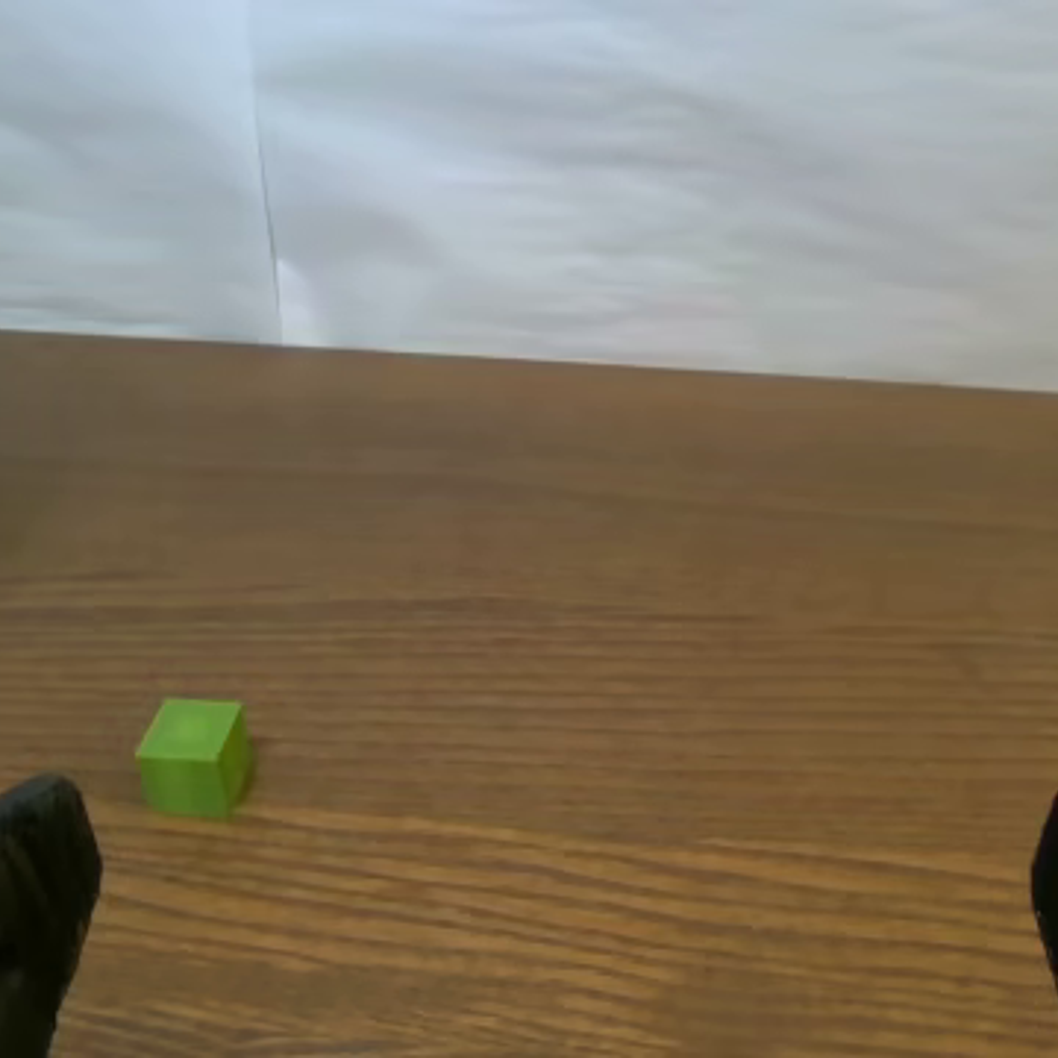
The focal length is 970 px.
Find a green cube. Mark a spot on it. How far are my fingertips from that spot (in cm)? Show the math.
Where the fingertips would meet: pixel (562, 835), depth ~ 9.9 cm
Green cube: pixel (195, 747), depth ~ 30.5 cm
Ahead = object depth - fingertip depth = 30.5 - 9.9 = 20.6 cm
Right of the fingertips ~ -11.6 cm
Down from the fingertips ~ 3.6 cm
Total distance = sqrt(ahead**2 + right**2 + down**2) = sqrt(20.6**2 + (-11.6)**2 + 3.6**2) = 23.9 cm
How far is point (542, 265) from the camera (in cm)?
61.9
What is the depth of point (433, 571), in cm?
43.9
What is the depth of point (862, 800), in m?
0.33
